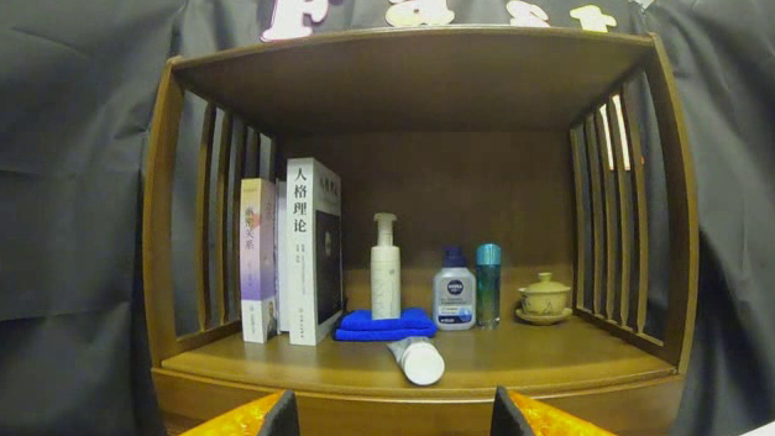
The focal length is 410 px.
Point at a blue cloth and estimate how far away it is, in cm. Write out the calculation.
Location: (356, 330)
Opposite edges: (336, 327), (433, 322)
Size in the image = √((433 − 336)² + (327 − 322)²) = 97 px
Real size ≈ 13.3 cm
Distance = focal length × real size ÷ size in the image = 410 × 13.3 ÷ 97 = 56.2 cm
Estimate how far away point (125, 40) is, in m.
0.855
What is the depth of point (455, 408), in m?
0.331
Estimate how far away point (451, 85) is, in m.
0.504
